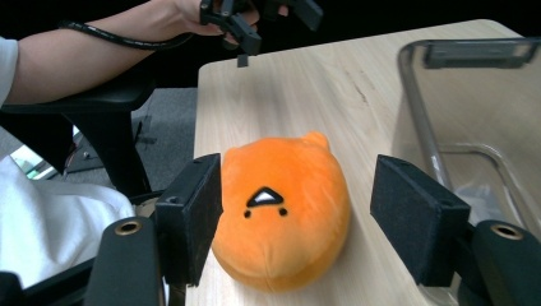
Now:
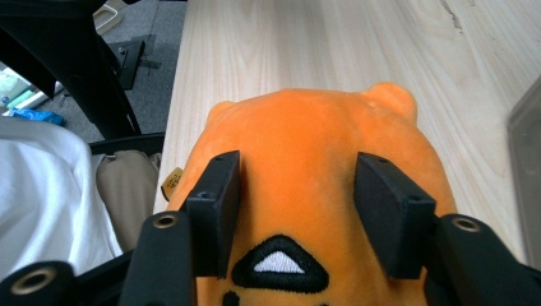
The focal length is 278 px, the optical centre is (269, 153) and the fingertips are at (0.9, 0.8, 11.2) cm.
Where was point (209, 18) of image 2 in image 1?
[213, 105]
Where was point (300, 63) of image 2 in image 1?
[273, 129]
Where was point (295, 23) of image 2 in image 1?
[268, 105]
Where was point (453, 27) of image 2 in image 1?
[362, 102]
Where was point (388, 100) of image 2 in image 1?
[314, 139]
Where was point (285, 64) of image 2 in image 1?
[263, 130]
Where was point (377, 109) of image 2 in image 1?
[308, 144]
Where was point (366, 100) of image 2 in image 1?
[303, 140]
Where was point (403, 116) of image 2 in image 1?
[322, 147]
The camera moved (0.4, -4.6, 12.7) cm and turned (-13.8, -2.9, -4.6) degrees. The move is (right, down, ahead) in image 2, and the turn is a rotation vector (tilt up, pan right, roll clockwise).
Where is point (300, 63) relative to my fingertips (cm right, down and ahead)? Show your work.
In image 1: (273, 129)
Lens distortion: small
Corrected for the turn = (273, 129) rotated by (13.8, 2.9, 4.6) degrees = (293, 60)
Disparity in x = 293 - 300 = -7 px, too small to triangulate
Estimated depth ≈ 24.9 cm
Right of the camera ≈ 2.7 cm
Down from the camera ≈ -8.2 cm
Offset = (right, down, depth) - fingertips = (2.7, -8.2, 24.9) - (0.9, 0.8, 11.2) = (1.8, -9.0, 13.7) cm
Between the fingers? no
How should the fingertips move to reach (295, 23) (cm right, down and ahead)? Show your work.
In image 1: (268, 105)
Lens distortion: small
Corrected for the turn = (268, 105) rotated by (13.8, 2.9, 4.6) degrees = (290, 32)
Disparity in y = 32 - 23 = 9 px, too small to triangulate
Estimated depth ≈ 27.7 cm
Right of the camera ≈ 2.5 cm
Down from the camera ≈ -13.1 cm
Offset = (right, down, depth) - fingertips = (2.5, -13.1, 27.7) - (0.9, 0.8, 11.2) = (1.6, -13.9, 16.5) cm
Between the fingers? no
